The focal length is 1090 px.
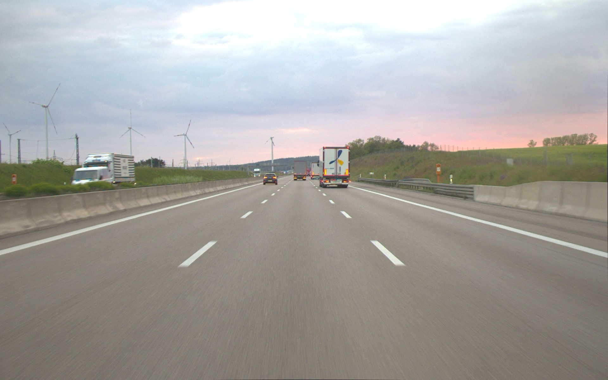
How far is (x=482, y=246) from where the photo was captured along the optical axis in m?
21.5

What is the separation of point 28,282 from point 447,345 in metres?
6.85

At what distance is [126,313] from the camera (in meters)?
11.3

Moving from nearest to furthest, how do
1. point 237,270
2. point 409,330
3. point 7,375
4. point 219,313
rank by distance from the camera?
1. point 7,375
2. point 409,330
3. point 219,313
4. point 237,270

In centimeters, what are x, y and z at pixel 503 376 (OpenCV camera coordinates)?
(146, 138, 788)

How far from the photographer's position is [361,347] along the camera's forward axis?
9.23 meters

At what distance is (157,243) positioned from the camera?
2218 cm

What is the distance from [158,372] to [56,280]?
6.89 m

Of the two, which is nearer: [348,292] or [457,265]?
[348,292]

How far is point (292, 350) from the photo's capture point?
8.91 m

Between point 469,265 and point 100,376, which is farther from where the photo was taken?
point 469,265

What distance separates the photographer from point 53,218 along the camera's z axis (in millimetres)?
28340

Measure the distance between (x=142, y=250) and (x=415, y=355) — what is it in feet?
38.4

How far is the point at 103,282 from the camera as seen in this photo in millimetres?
14239

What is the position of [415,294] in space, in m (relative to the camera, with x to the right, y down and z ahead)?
(1.37, 1.29, 13.05)

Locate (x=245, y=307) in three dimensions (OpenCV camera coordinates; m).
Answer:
(-0.61, 1.31, 11.73)

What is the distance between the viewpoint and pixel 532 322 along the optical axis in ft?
35.4

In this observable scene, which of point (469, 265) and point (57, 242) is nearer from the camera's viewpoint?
point (469, 265)

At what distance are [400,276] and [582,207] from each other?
22.2 metres

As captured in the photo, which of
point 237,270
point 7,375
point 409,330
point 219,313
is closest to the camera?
point 7,375

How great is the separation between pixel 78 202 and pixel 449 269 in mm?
17764

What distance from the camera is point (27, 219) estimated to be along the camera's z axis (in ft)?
85.3

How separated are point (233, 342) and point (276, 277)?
226 inches
